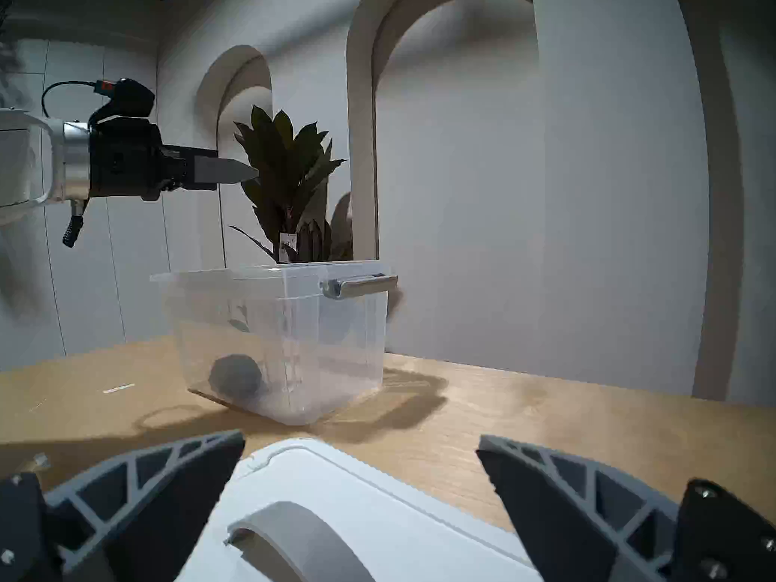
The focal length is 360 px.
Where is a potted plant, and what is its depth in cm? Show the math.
Pixel: (288, 171)
Edges: (242, 187), (327, 180)
Size in the image = sqrt((327 - 242)^2 + (187 - 180)^2) = 85 px
Physical size: about 37.2 cm
Distance from the camera = focal length * physical size / size in the image = 360 * 37.2 / 85 = 157.6 cm
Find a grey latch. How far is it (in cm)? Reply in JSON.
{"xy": [361, 285], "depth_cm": 35.4}
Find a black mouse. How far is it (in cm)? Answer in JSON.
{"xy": [235, 375], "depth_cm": 40.7}
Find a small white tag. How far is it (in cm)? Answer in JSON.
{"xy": [291, 244], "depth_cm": 158.1}
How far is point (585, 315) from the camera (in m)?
1.171
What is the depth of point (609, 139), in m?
1.019
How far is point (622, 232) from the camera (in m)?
1.057
